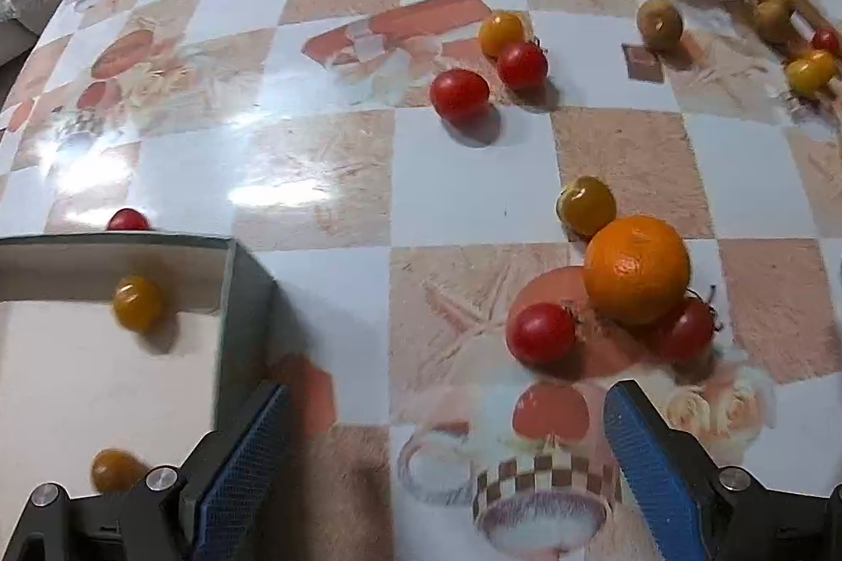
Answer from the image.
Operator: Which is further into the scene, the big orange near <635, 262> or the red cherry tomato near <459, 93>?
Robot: That would be the red cherry tomato.
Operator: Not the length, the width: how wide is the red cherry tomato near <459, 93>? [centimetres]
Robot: Somewhere near 2.3 centimetres.
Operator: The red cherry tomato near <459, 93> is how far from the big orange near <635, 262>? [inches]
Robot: About 3.6 inches.
